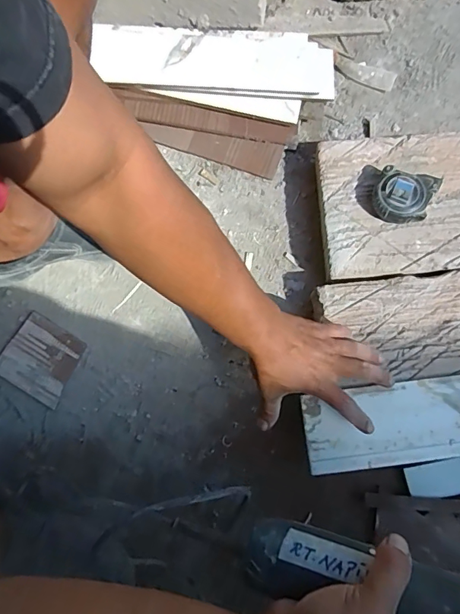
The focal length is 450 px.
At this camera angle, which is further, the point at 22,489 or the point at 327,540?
the point at 22,489

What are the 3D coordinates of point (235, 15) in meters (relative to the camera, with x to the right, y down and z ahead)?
(0.010, -0.452, 0.668)

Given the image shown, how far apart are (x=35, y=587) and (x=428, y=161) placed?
61.7cm

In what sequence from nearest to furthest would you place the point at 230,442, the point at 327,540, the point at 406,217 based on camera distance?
the point at 327,540
the point at 406,217
the point at 230,442

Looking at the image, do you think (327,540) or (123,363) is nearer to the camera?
(327,540)

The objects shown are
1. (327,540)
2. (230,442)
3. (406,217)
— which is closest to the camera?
(327,540)

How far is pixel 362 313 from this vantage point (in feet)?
1.889

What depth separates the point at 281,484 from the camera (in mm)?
608

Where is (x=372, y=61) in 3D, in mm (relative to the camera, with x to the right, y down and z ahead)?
(235, -406, 696)

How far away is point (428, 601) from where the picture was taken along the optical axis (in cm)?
31.8

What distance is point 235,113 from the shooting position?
0.663 m

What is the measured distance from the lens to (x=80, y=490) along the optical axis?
24.42 inches

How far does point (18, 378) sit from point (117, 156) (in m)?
0.439

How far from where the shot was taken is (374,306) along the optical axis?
57.5 cm

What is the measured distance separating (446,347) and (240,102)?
1.485 ft

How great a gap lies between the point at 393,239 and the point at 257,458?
0.345 m

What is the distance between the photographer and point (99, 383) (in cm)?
63.6

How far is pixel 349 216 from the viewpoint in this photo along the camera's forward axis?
1.954ft

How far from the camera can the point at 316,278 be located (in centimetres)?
65.6

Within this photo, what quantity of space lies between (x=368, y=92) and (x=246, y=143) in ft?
0.743

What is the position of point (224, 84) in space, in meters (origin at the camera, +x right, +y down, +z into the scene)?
(-0.007, -0.330, 0.647)

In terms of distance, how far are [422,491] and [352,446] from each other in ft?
0.444

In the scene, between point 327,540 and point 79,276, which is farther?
point 79,276
